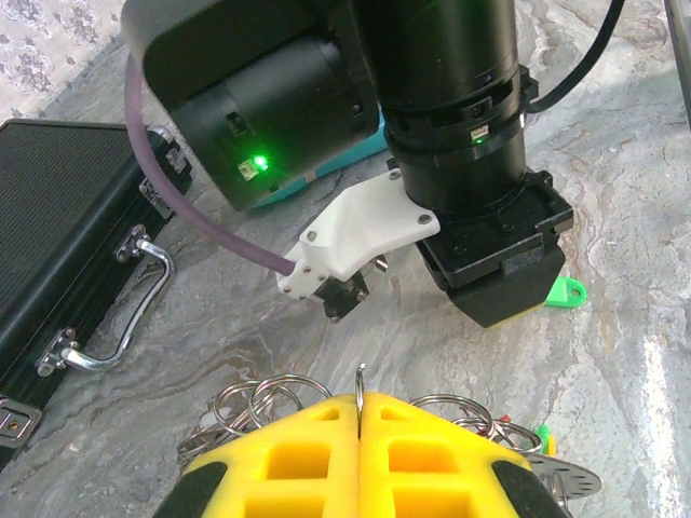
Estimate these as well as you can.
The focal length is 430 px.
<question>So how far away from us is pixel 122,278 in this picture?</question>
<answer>approximately 34.4 centimetres</answer>
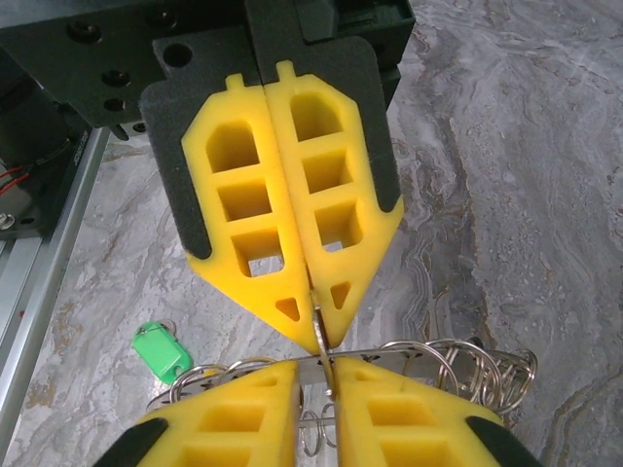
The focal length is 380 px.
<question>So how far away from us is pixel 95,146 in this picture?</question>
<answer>approximately 37.3 centimetres</answer>
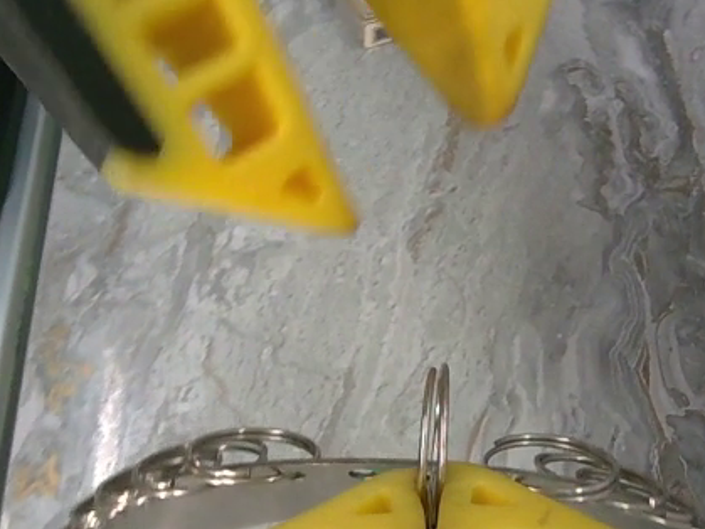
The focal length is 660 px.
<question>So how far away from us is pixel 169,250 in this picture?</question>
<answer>approximately 31.0 centimetres</answer>
